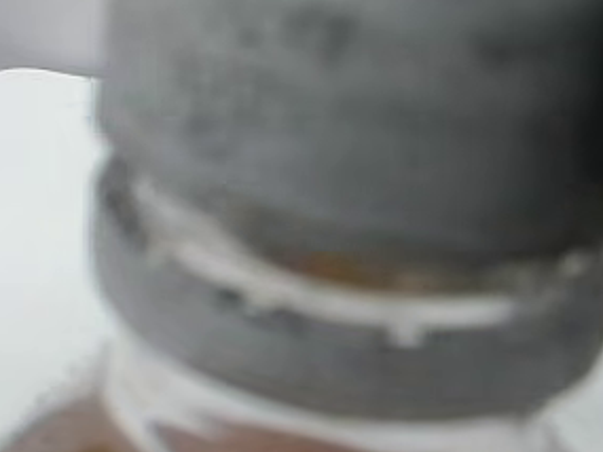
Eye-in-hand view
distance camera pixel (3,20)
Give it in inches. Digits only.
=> 31.3
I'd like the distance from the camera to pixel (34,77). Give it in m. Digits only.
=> 0.756
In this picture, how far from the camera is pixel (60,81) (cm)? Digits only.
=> 74.9
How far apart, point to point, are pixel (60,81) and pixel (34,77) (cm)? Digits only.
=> 2.2
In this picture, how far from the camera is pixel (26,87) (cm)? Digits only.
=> 73.1
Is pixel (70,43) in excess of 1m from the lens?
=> no
